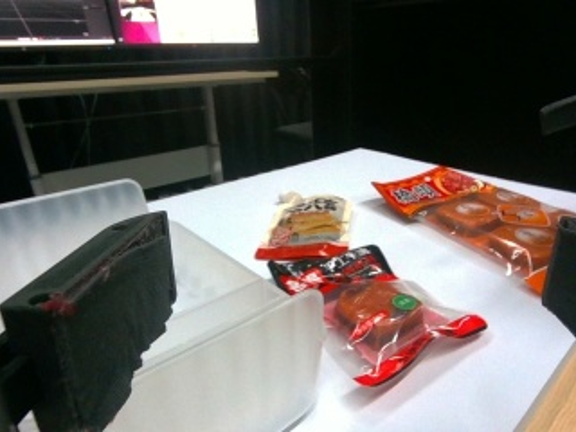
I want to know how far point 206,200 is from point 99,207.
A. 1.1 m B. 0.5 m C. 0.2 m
C

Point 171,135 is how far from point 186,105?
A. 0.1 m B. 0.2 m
B

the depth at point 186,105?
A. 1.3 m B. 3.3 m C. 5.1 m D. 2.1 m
D

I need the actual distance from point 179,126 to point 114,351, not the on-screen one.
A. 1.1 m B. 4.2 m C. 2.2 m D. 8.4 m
C

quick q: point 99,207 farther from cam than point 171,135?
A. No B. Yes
A

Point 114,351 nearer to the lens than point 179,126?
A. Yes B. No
A

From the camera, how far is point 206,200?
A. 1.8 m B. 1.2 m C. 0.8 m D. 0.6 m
D

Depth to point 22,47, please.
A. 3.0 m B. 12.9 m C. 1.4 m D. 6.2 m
C

